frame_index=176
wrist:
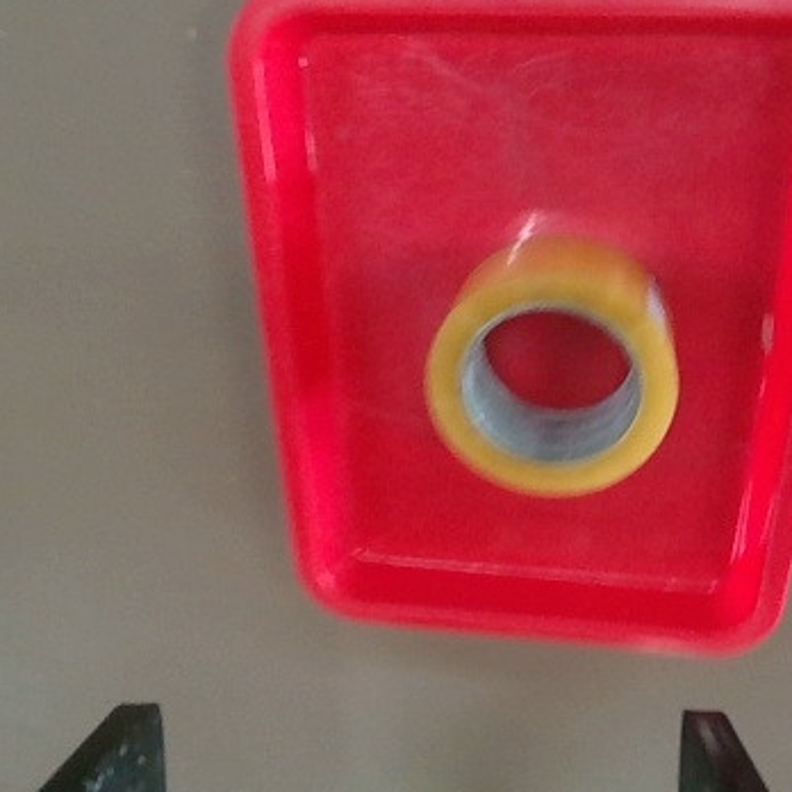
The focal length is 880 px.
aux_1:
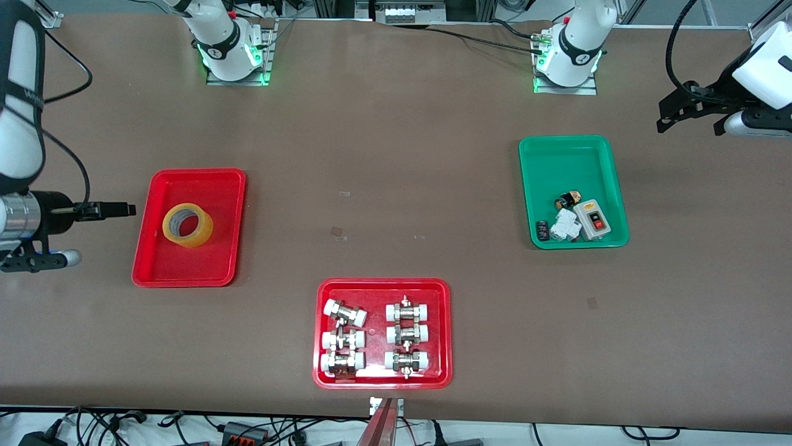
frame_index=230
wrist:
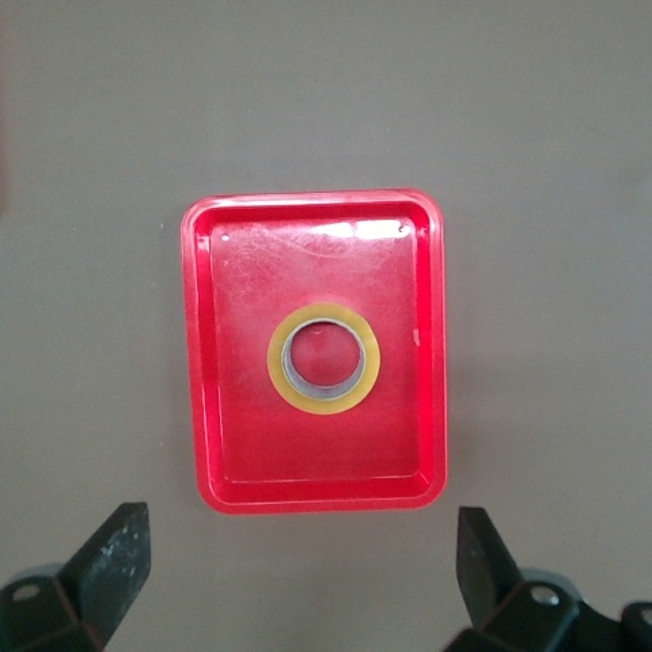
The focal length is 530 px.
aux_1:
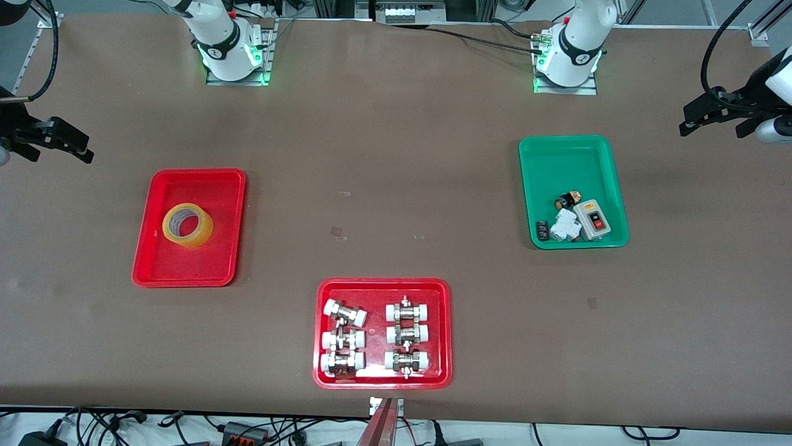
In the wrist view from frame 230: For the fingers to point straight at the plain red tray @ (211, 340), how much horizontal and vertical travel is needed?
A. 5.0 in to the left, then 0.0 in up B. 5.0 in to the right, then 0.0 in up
A.
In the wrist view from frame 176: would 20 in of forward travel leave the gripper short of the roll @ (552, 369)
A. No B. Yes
A.
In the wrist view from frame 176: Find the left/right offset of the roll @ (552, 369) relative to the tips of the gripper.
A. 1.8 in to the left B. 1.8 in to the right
B.
